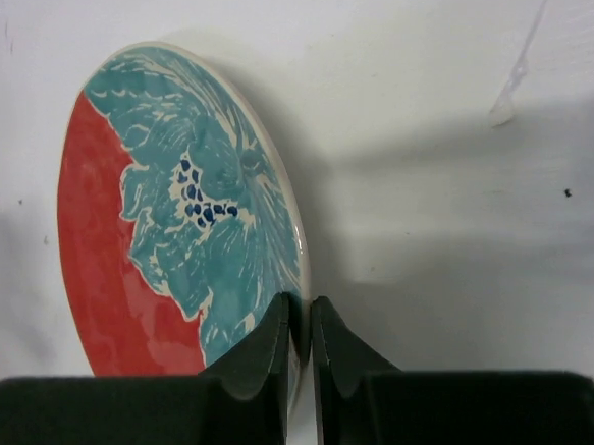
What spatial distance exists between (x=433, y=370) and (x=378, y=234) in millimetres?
50

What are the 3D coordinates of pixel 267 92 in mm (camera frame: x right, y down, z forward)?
(-12, -53, 165)

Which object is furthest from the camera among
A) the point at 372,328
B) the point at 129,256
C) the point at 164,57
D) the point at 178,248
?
the point at 129,256

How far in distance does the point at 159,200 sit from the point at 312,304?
11.0 cm

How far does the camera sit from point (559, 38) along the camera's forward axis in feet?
0.328

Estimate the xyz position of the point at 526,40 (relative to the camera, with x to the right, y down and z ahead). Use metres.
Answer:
(0.061, -0.048, 0.105)

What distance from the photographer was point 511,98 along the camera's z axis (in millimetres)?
109

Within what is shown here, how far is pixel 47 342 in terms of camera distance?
38.3 centimetres

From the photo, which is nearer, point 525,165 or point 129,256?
point 525,165

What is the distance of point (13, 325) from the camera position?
44.4cm

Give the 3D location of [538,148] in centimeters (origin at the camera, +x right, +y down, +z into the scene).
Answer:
(6.5, -2.0, 10.6)

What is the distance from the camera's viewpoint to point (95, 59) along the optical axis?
0.249 meters

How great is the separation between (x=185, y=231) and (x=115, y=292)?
3.06 inches

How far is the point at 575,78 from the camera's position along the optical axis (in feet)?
0.325

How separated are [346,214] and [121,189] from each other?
5.37 inches

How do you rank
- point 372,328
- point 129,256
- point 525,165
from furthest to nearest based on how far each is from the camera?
point 129,256 → point 372,328 → point 525,165

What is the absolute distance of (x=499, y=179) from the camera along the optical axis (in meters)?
0.113

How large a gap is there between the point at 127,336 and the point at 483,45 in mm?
222

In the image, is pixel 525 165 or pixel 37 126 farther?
pixel 37 126

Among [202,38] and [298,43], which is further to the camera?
[202,38]

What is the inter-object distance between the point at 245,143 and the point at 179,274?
0.084 meters

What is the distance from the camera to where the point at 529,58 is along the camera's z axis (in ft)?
0.344

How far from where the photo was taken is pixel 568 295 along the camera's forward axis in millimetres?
106
